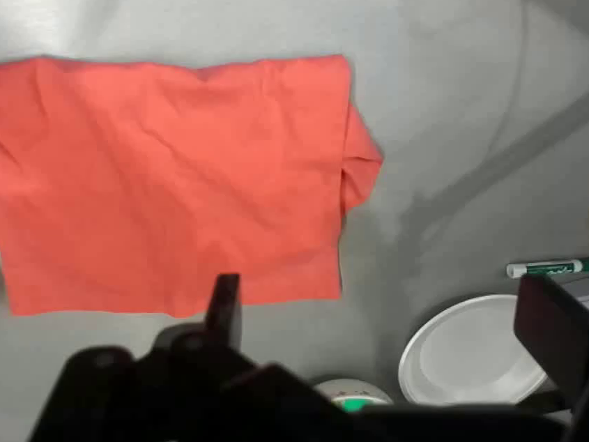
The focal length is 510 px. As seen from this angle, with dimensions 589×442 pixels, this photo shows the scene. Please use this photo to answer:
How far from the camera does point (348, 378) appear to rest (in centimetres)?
72.6

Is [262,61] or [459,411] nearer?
[459,411]

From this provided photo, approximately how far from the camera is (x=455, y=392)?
74.8 cm

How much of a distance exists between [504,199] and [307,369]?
0.342 metres

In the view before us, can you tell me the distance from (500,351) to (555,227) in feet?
0.635

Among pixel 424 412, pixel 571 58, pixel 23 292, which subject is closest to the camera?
pixel 424 412

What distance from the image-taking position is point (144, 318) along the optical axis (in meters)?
0.649

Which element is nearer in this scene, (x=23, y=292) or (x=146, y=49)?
(x=146, y=49)

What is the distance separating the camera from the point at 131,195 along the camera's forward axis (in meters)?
0.553

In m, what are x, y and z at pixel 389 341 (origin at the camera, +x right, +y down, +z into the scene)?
(0.130, 0.165, 0.703)

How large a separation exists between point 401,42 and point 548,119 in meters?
0.194

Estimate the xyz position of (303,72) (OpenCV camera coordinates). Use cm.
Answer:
(0.9, -15.0, 51.8)

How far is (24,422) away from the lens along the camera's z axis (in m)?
0.716

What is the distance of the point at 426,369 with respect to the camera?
0.722 metres

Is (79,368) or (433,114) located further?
(433,114)

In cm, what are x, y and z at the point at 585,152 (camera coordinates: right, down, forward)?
(33.3, -7.9, 60.0)

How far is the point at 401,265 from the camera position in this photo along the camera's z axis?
0.646 m

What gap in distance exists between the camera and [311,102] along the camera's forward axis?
531 mm

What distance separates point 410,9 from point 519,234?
311 mm

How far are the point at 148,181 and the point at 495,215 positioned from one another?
16.14 inches

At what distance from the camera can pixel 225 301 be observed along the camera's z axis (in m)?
0.135

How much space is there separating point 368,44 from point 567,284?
409 mm

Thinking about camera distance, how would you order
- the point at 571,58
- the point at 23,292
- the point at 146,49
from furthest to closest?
the point at 23,292
the point at 571,58
the point at 146,49
